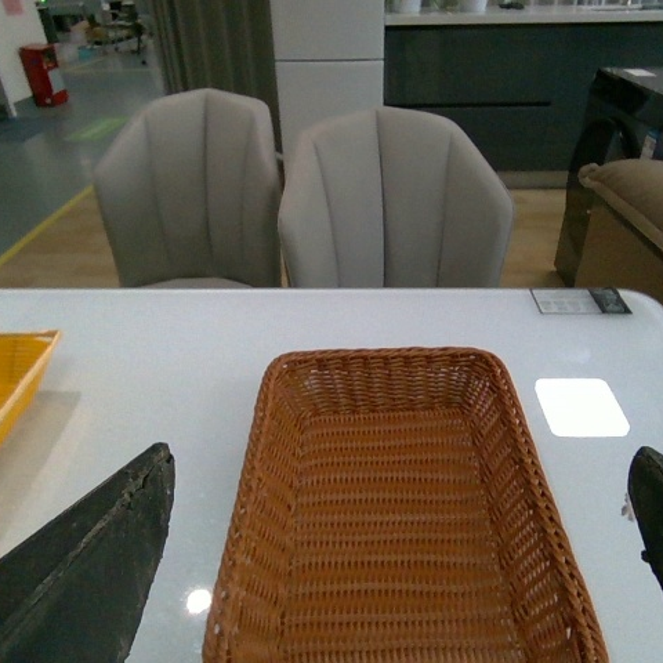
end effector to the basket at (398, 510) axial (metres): 0.267
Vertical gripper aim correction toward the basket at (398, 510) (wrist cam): down
